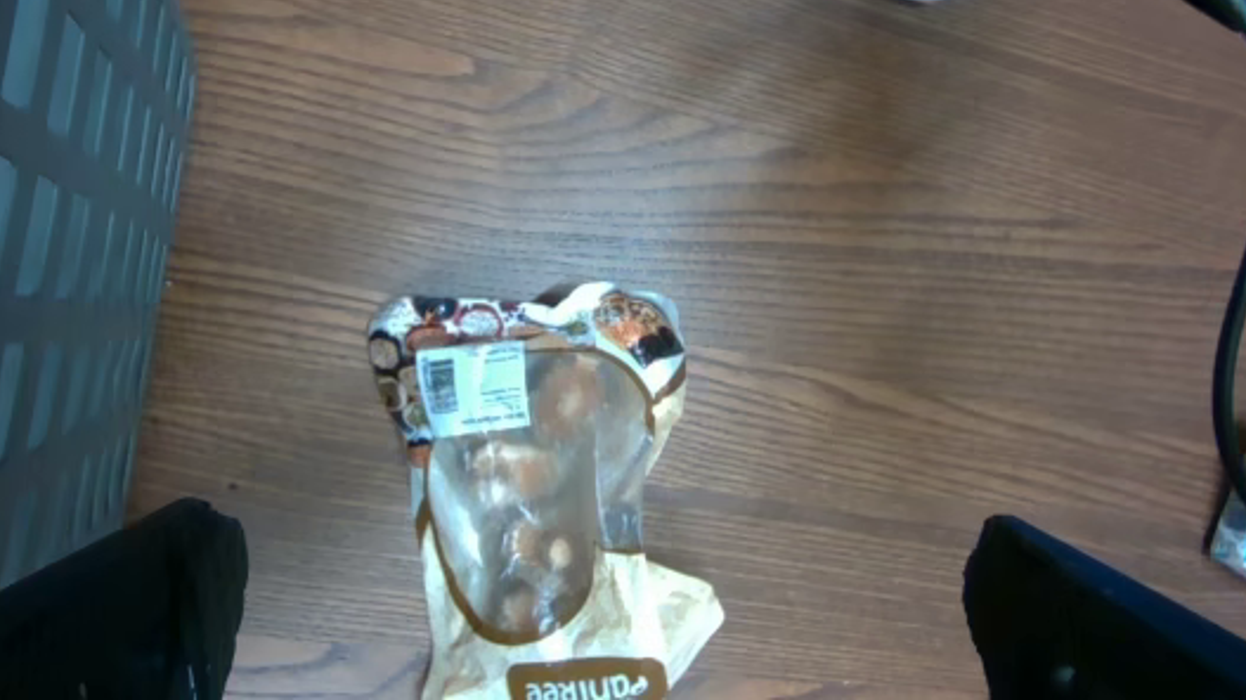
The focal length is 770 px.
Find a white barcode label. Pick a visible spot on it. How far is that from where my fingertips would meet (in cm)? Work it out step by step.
Where the fingertips would meet: pixel (593, 548), depth ≈ 9.5 cm
White barcode label: pixel (471, 377), depth ≈ 34.1 cm
Forward = object depth - fingertip depth = 34.1 - 9.5 = 24.6 cm
Right of the fingertips ≈ -5.6 cm
Down from the fingertips ≈ 1.1 cm
Straight-line distance = √(forward² + right² + down²) = √(24.6² + (-5.6)² + 1.1²) = 25.3 cm
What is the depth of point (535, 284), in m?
0.382
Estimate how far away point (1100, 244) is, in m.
0.473
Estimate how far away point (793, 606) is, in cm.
40.5
